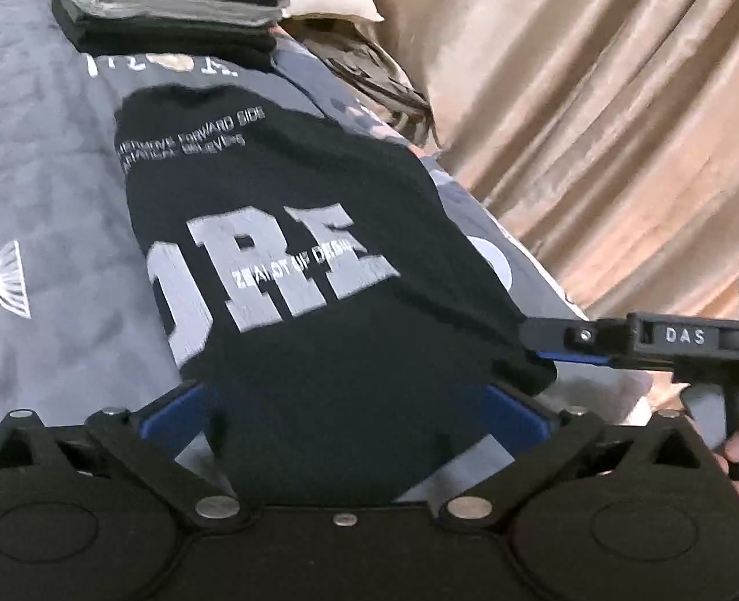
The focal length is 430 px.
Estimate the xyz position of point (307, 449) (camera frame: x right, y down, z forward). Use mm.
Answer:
(-28, 68, 187)

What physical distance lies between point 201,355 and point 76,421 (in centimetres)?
6.9

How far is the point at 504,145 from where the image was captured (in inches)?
40.73

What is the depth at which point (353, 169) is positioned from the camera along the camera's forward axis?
0.316 metres

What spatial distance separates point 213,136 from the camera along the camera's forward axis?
273mm

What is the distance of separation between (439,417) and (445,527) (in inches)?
7.02

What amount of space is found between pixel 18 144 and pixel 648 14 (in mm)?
1129

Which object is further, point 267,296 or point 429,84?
point 429,84

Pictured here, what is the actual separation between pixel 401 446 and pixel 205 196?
0.181 m

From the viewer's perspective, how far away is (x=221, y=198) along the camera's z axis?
0.244 m

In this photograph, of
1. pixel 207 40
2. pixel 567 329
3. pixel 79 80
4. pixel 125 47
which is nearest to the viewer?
pixel 567 329

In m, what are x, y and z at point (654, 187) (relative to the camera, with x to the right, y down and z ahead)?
(0.662, -0.249, 0.807)

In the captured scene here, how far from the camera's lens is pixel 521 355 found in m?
0.292

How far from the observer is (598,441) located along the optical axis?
79mm

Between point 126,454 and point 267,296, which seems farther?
point 267,296

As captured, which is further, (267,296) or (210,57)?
(210,57)

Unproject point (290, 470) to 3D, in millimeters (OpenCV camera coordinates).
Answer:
(-34, 76, 179)

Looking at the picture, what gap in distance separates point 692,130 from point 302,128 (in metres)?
0.907

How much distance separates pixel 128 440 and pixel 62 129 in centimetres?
30.0

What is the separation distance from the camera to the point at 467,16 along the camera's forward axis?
97.3 cm

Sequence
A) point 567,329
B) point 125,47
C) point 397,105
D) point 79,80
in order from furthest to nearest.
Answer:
point 397,105, point 125,47, point 79,80, point 567,329

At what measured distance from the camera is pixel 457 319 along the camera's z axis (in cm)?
27.7

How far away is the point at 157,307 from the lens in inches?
8.24
